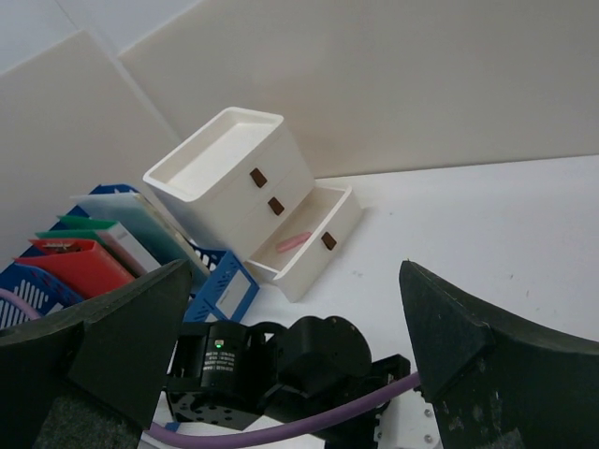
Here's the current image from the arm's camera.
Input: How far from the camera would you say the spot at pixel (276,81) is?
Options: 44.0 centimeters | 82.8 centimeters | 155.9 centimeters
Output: 82.8 centimeters
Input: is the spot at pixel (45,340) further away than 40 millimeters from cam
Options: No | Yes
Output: Yes
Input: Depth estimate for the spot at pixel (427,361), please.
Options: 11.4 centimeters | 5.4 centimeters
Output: 11.4 centimeters
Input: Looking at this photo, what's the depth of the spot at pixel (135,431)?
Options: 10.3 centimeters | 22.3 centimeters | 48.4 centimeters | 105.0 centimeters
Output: 10.3 centimeters
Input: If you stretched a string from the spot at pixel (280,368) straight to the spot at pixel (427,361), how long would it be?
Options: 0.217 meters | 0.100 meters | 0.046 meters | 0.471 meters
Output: 0.217 meters
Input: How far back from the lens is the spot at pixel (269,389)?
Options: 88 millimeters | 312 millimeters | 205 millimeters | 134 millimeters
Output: 312 millimeters
